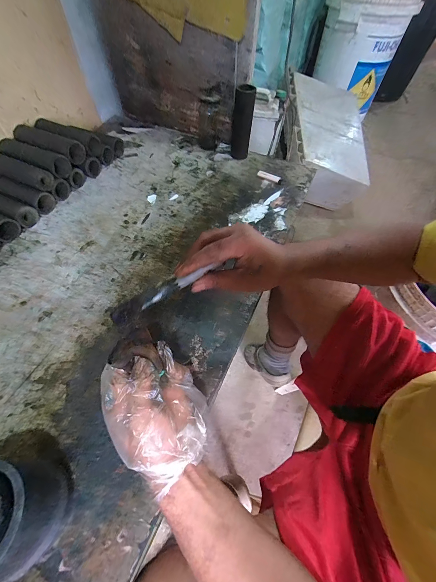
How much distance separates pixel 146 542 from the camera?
300mm

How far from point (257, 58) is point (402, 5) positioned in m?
0.704

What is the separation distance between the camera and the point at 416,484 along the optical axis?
24.7cm

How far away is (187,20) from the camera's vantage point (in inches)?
23.73

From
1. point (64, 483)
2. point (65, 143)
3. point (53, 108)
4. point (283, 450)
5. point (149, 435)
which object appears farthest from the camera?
point (283, 450)

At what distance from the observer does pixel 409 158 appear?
4.179 ft

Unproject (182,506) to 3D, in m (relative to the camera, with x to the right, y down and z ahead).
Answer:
(-0.036, 0.215, 0.249)

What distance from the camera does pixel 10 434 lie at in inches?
14.30

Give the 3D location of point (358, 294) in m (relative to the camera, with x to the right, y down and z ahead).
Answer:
(0.261, 0.007, 0.463)

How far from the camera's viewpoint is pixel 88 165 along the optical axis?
2.204 ft

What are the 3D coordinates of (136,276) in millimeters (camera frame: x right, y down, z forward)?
(-173, -30, 532)

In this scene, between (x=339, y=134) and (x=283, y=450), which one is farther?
(x=339, y=134)

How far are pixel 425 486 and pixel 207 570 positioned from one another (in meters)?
0.217

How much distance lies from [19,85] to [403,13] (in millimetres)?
1566

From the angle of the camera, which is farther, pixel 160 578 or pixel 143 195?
pixel 143 195

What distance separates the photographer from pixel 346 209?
1211 millimetres

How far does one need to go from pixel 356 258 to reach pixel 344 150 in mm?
1010

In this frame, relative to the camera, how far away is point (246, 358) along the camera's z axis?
956 mm

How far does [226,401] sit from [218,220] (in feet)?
2.062

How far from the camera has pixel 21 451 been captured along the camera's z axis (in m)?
0.348

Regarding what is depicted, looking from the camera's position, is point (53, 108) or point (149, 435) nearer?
point (149, 435)

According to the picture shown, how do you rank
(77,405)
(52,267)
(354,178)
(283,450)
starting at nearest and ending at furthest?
1. (77,405)
2. (52,267)
3. (283,450)
4. (354,178)

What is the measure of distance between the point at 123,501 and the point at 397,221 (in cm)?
146.8
